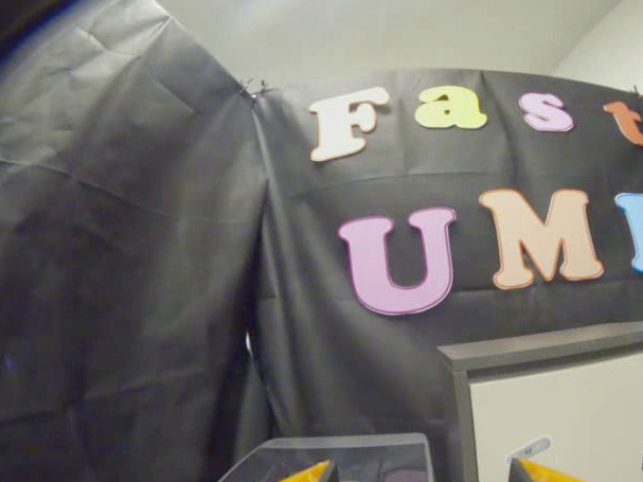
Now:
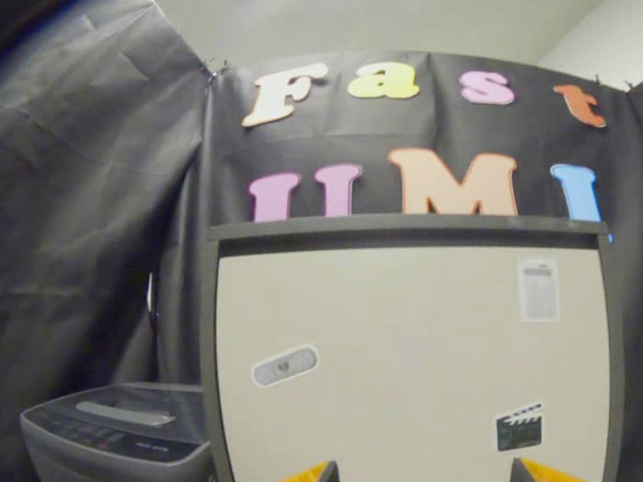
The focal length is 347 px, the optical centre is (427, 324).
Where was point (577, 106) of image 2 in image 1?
[627, 125]
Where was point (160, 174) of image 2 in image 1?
[239, 222]
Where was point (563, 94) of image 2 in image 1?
[612, 114]
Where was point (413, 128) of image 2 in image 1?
[493, 165]
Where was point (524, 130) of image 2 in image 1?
[588, 159]
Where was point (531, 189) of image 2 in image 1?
[601, 221]
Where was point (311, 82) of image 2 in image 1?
[375, 109]
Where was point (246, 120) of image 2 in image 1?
[314, 154]
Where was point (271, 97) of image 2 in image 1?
[334, 127]
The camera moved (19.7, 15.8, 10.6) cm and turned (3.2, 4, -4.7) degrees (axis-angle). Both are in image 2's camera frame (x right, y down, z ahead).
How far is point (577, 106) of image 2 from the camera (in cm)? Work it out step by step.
In image 1: (627, 125)
Lens distortion: too large to triangulate
Depth by eye ≈ 90.9 cm
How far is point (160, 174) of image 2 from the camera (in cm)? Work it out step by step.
In image 1: (239, 222)
Lens distortion: too large to triangulate
Depth by eye ≈ 62.5 cm
